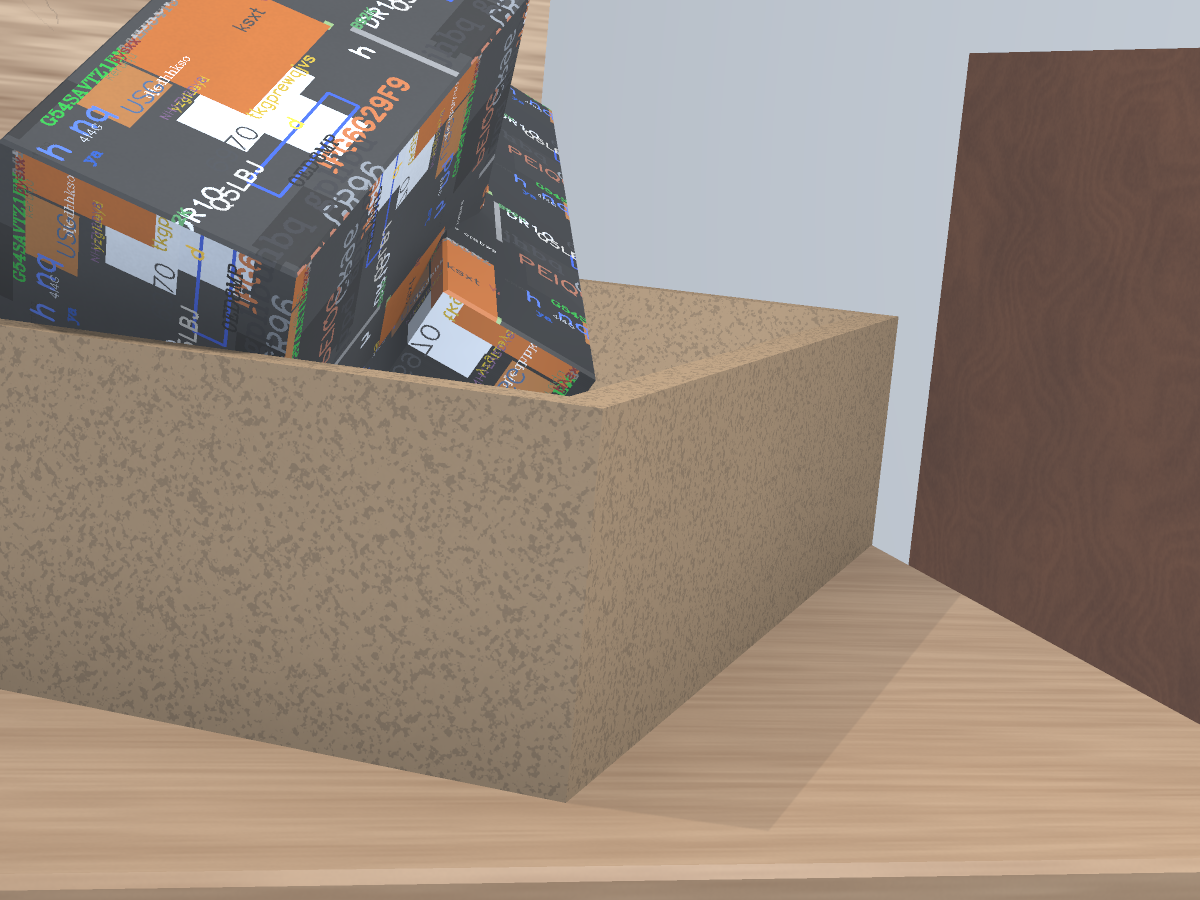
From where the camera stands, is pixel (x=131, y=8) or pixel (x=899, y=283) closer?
pixel (x=131, y=8)
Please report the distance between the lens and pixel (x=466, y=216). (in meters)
0.504
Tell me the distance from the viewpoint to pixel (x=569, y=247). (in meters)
0.538
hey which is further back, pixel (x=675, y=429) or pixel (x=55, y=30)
pixel (x=55, y=30)
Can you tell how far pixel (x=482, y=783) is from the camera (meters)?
0.386
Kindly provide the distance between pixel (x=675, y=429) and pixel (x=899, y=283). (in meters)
4.020
